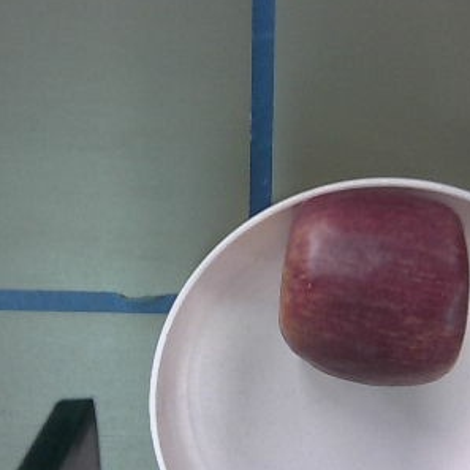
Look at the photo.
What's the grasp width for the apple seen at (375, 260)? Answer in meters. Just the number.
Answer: 0.063
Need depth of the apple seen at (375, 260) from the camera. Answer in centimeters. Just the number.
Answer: 25.2
